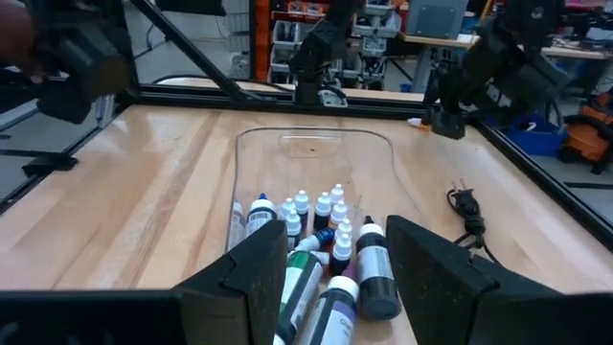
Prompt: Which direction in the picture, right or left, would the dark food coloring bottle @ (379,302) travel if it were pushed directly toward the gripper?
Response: left

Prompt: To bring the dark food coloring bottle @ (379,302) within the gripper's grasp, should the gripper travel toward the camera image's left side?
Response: no

